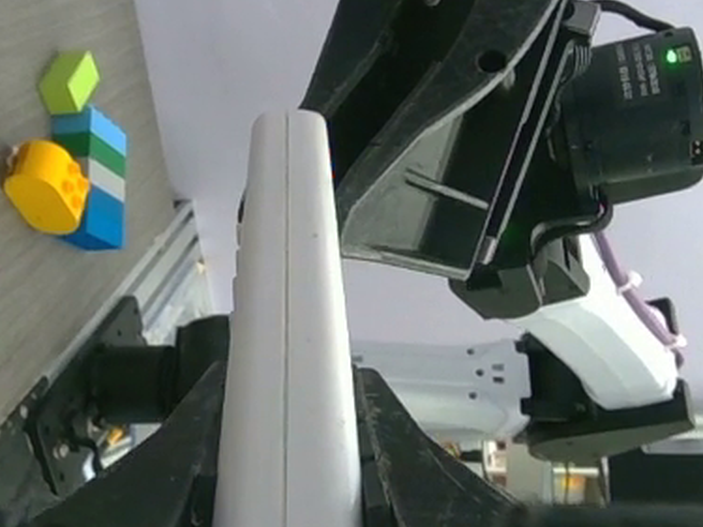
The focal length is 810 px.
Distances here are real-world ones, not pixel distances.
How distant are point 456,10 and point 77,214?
0.377 m

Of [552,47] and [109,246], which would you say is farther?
[109,246]

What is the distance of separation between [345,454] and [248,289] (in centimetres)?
3.6

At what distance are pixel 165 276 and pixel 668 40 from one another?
59.3cm

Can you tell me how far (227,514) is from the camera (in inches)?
3.21

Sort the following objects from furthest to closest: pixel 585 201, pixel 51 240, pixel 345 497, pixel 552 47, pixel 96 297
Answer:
pixel 96 297 > pixel 51 240 > pixel 585 201 > pixel 552 47 > pixel 345 497

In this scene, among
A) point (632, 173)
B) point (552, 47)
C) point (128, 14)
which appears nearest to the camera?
point (552, 47)

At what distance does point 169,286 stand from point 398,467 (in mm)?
758

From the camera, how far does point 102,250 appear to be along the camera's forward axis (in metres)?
0.674

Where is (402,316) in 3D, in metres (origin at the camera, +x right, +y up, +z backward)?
(0.055, -0.060, -0.923)

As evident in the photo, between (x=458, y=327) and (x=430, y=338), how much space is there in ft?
0.115

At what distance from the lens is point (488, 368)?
595mm

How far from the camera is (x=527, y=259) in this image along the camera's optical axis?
37.2 centimetres

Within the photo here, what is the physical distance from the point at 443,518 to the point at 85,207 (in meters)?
0.550

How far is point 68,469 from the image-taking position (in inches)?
22.61

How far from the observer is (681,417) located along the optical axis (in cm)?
54.0

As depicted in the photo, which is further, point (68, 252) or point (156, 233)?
point (156, 233)

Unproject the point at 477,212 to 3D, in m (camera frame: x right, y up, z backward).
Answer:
(0.038, 0.015, -0.252)

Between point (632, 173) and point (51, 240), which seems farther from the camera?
point (51, 240)

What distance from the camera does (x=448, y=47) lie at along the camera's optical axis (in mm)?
247

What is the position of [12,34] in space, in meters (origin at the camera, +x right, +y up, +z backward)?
(-0.237, 0.159, -0.551)

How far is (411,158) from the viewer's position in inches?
9.02

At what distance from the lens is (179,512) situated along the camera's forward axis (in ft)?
0.248
